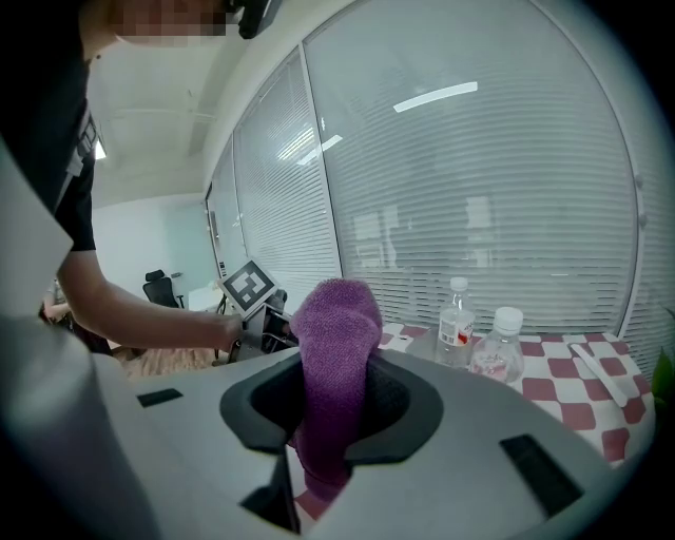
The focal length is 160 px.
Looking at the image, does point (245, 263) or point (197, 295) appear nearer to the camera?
point (245, 263)

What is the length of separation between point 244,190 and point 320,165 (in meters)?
0.921

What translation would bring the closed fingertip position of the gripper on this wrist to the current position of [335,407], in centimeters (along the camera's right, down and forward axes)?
(0.7, 2.0, -3.9)

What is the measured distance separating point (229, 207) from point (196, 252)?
168.5 centimetres

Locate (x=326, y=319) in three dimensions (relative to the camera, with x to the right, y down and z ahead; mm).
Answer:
(-4, 26, 77)

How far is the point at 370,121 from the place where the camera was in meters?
0.455

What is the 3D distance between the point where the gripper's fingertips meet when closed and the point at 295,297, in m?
0.927

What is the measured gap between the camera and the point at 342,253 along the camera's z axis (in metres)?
0.681

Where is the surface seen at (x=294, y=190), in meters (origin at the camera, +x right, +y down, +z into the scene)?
(-0.211, -0.398, 0.773)

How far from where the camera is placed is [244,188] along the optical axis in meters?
1.175

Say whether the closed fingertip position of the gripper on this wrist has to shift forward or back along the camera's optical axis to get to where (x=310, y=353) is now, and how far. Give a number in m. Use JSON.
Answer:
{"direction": "back", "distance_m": 0.034}

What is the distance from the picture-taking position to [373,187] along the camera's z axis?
0.524m

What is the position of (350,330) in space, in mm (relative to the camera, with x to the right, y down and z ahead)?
(8, 32, 76)

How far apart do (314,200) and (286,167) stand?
31.1cm

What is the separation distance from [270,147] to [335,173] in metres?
0.600

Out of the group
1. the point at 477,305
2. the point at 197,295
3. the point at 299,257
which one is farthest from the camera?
the point at 197,295

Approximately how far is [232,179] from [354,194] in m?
1.466

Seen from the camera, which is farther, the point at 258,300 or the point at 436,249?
the point at 436,249

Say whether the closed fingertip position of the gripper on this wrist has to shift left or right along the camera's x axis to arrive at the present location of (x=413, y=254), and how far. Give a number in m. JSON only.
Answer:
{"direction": "right", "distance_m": 0.265}

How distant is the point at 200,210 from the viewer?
7.873 ft

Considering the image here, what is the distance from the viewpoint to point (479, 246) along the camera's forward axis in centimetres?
35.8

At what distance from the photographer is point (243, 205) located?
124.3 centimetres

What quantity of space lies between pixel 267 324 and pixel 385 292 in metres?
0.485

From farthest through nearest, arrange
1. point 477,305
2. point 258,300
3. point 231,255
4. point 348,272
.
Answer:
1. point 231,255
2. point 348,272
3. point 477,305
4. point 258,300

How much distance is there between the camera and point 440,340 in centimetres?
27.3

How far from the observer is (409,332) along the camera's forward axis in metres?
0.474

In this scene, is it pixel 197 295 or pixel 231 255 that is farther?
pixel 231 255
